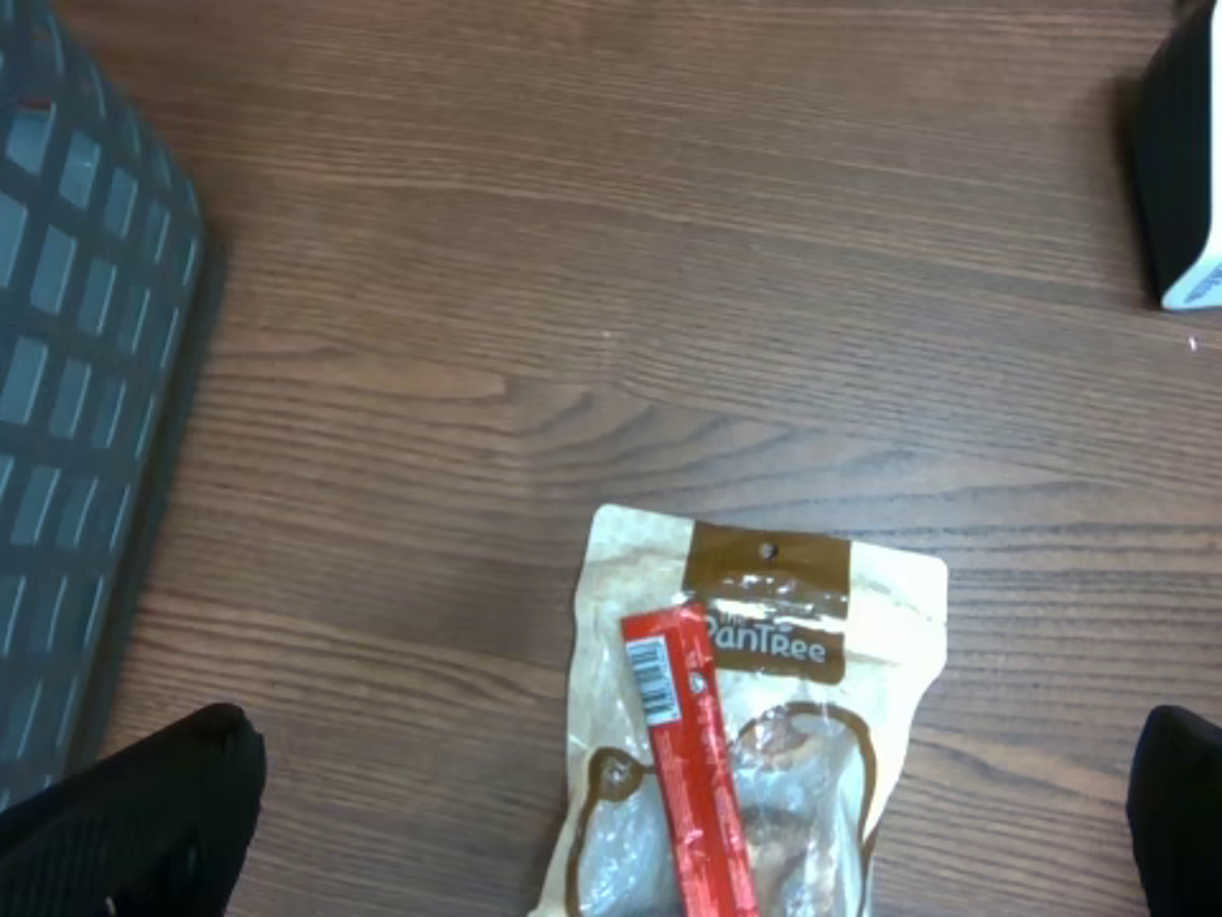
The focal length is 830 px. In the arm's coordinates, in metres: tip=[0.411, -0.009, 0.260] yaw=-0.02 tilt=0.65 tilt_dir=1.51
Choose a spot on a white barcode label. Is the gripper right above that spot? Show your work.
White barcode label: at (645, 650)
Spot straight below the gripper: (663, 664)
Offset right in the picture ≈ -0.007 m
Offset up in the picture ≈ 0.005 m
Picture right, in the arm's axes = (cos(yaw), sin(yaw)) = (cos(-0.02), sin(-0.02)) = (1.000, -0.020)
Picture up, in the arm's axes = (-sin(yaw), cos(yaw)) = (0.020, 1.000)
Move = offset right × picture right + offset up × picture up = -0.007 × (1.000, -0.020) + 0.005 × (0.020, 1.000) = (-0.007, 0.005) m
New position = tip + move = (0.411, -0.009) + (-0.007, 0.005) = (0.404, -0.004) m
Distance to move = √((-0.007)² + 0.005²) = 0.009 m
Lined up (within 0.02 m)? 0.009 < 0.02, so yes
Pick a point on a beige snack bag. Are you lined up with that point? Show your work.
Beige snack bag: at (826, 607)
Spot straight below the gripper: (663, 664)
Offset right in the picture ≈ 0.068 m
Offset up in the picture ≈ 0.023 m
Picture right, in the arm's axes = (cos(yaw), sin(yaw)) = (cos(-0.02), sin(-0.02)) = (1.000, -0.020)
Picture up, in the arm's axes = (-sin(yaw), cos(yaw)) = (0.020, 1.000)
Move = offset right × picture right + offset up × picture up = 0.068 × (1.000, -0.020) + 0.023 × (0.020, 1.000) = (0.068, 0.022) m
New position = tip + move = (0.411, -0.009) + (0.068, 0.022) = (0.479, 0.013) m
Distance to move = √(0.068² + 0.022²) = 0.071 m
Lined up (within 0.02 m)? 0.071 ≥ 0.02, so no
